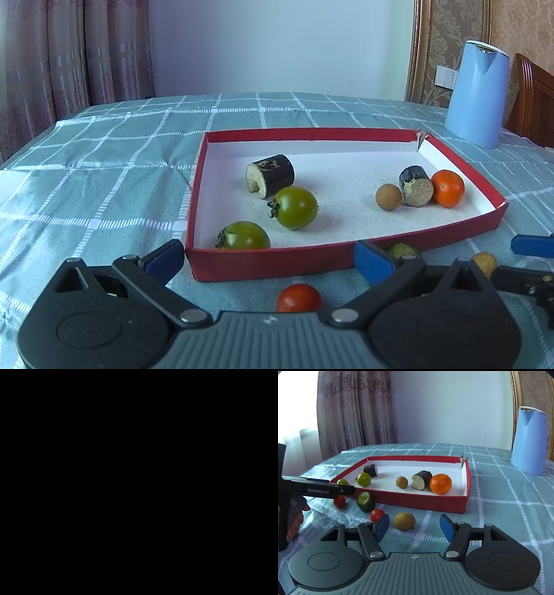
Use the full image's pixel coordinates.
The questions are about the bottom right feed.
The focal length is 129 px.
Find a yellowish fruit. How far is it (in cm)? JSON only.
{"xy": [404, 521], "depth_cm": 17.5}
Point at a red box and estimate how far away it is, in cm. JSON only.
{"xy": [416, 501], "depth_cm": 21.2}
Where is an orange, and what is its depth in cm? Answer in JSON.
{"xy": [440, 483], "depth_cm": 24.0}
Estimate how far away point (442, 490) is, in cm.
24.2
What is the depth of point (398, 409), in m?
1.251
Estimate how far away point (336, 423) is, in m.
0.867
